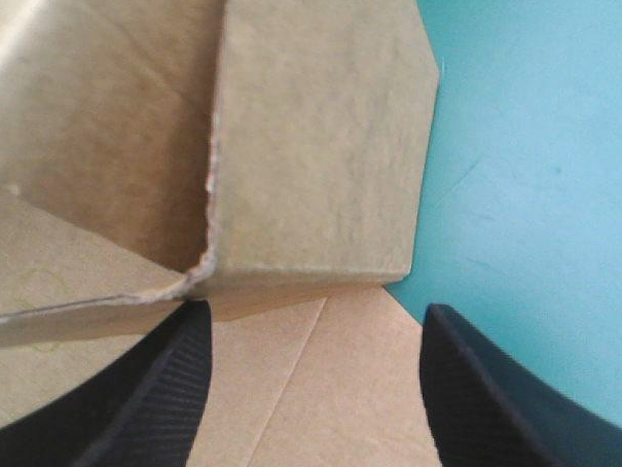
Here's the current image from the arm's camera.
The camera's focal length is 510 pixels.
what is distance between the spot at [423, 346] and the spot at [44, 227]
Use centimeters.
Answer:
29.6 cm
Which is the closer of the two, the spot at [419, 326] or the spot at [540, 403]?
Answer:
the spot at [540, 403]
What distance separates the spot at [44, 227] from the camera in centimeters?
Answer:
33.5 cm
Tell me the distance from the camera to the spot at [239, 403]. Use centimeters.
Answer:
27.1 cm
In terms of depth, which comes first from the camera: the spot at [423, 346] or the spot at [38, 279]?
Answer:
the spot at [423, 346]
Estimate depth: the spot at [113, 265]. Use centimeters.
Answer:
31.2 cm
Give me the direct distance from the spot at [540, 403] to the spot at [239, 403]. Use centimeters.
Answer:
21.4 cm
